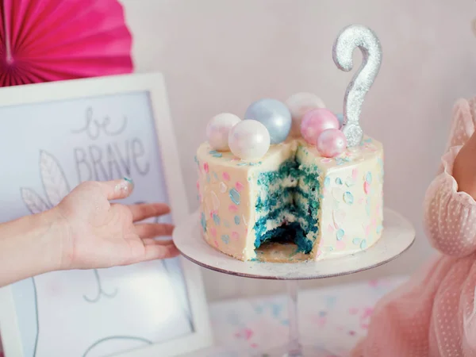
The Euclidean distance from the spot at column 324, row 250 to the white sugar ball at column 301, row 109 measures 14.8 cm.
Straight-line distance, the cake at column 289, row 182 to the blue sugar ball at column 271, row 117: 6.7 cm.
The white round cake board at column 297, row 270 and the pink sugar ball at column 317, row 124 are 14.2 cm apart.
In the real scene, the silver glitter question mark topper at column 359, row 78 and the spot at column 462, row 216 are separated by 16.5 cm, point to point.
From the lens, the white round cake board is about 76.6 cm away.
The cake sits 81.7 cm from the camera.
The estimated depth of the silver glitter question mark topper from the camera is 80.1 cm.
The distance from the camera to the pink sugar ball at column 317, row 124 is 79.4 cm.
